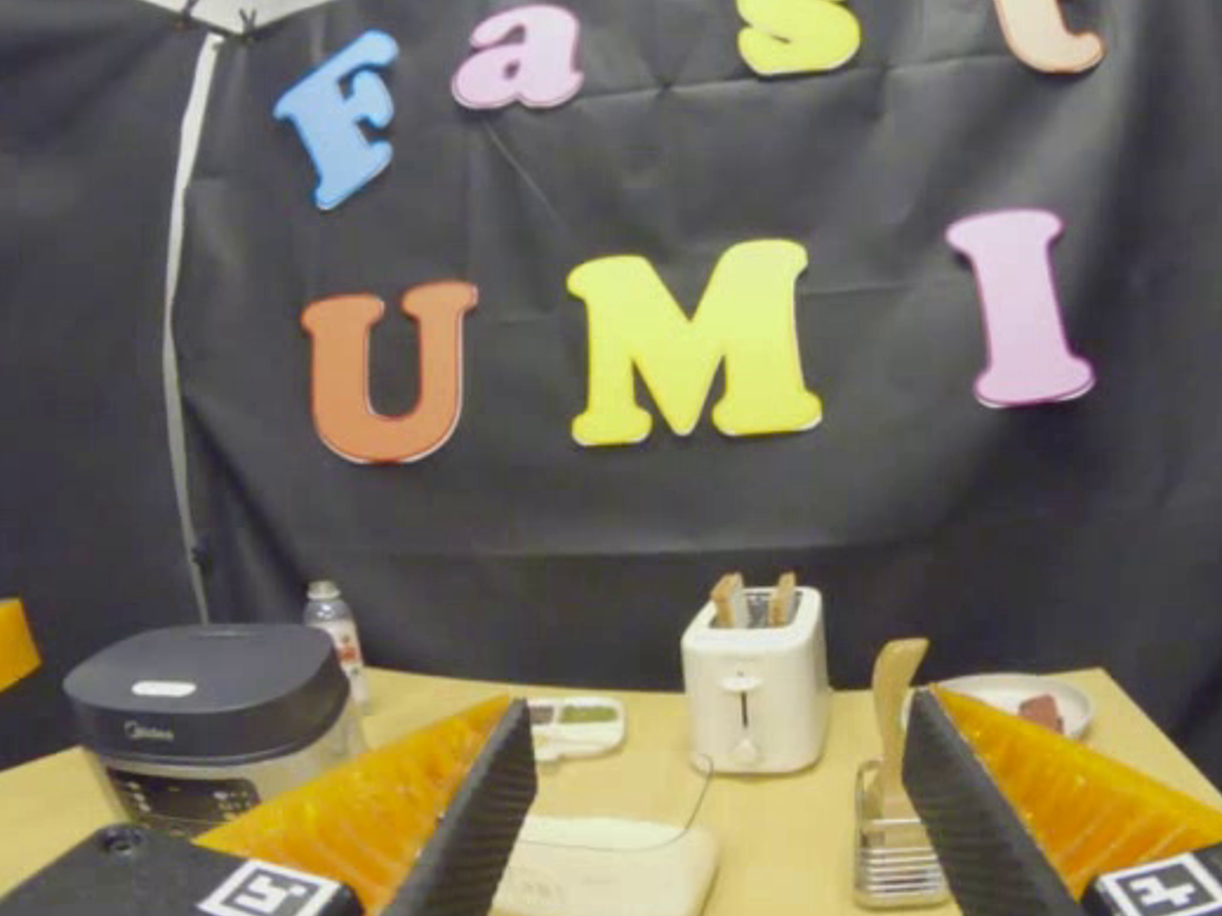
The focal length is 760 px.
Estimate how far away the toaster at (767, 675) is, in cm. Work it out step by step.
Actual size ≈ 13.8 cm
Edge pixels: (683, 681), (827, 672)
Apparent size = √((827 − 683)² + (681 − 672)²) = 144 px
Depth = focal length × actual size / apparent size = 760 × 13.8 / 144 = 72.8 cm
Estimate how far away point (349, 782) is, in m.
0.104
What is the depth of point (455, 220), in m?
1.131
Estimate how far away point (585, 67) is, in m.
1.147
